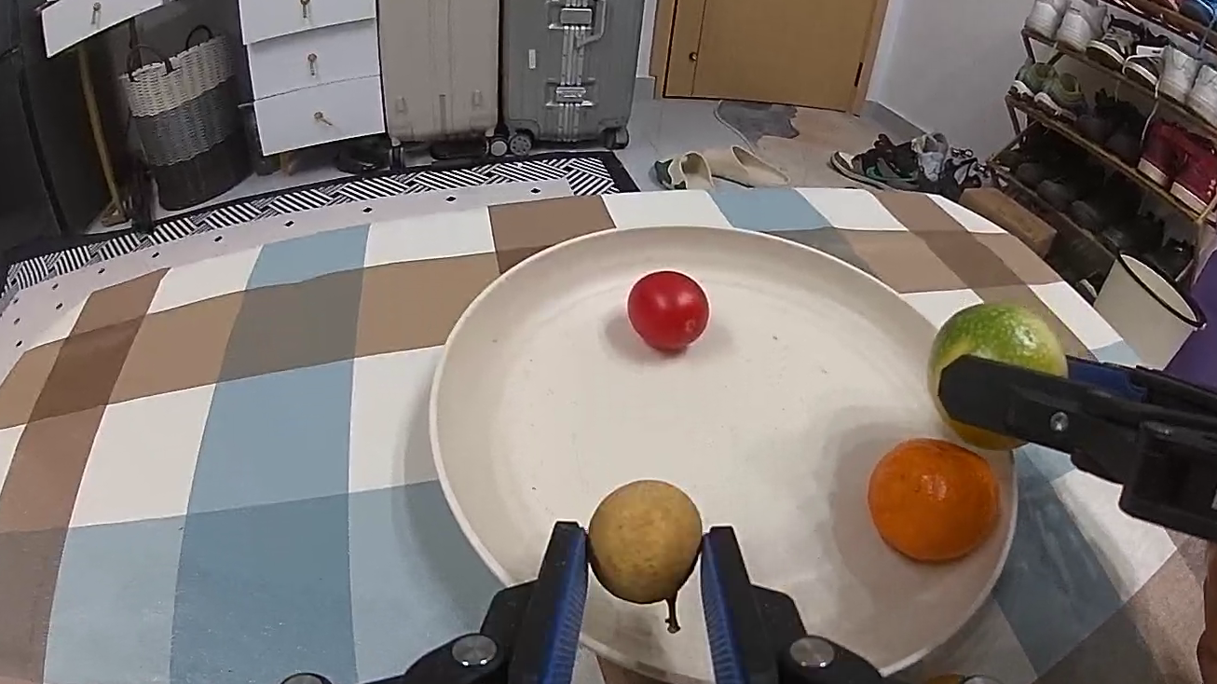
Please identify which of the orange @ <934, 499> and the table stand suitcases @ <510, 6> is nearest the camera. The orange
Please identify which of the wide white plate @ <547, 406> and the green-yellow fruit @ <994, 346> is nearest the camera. The green-yellow fruit
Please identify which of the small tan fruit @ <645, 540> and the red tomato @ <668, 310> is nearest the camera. The small tan fruit
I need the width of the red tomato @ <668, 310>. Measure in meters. 0.033 meters
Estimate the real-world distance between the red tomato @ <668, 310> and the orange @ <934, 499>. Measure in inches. 5.1 inches
